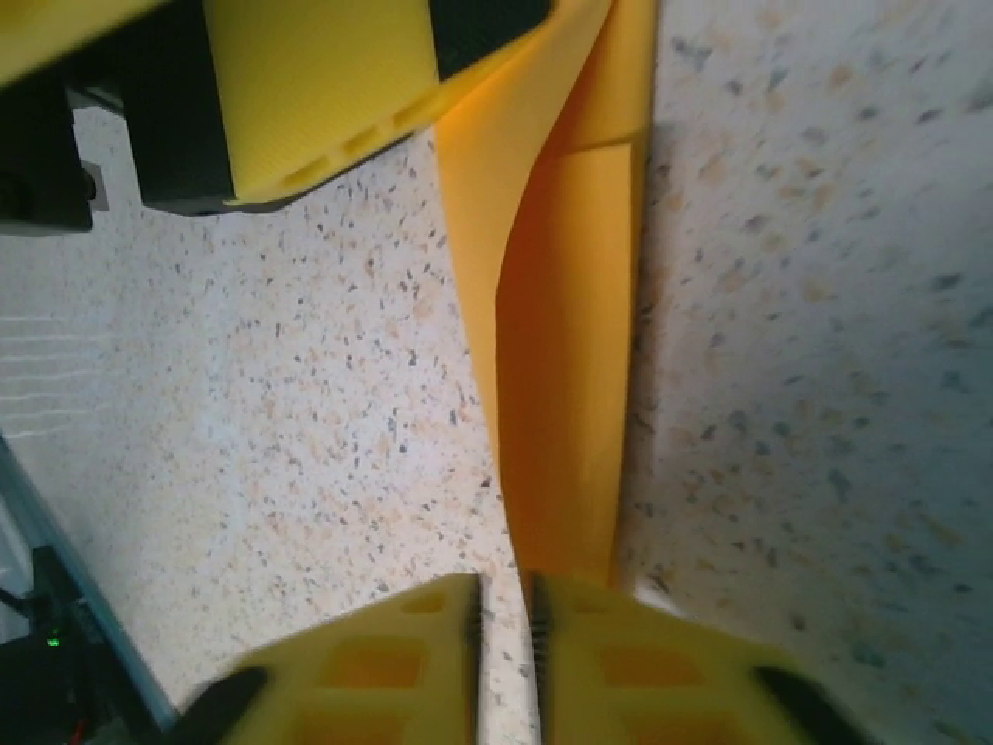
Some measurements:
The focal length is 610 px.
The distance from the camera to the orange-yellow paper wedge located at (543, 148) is 0.10m.
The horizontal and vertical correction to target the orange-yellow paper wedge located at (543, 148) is 0.01m to the right and 0.06m up.
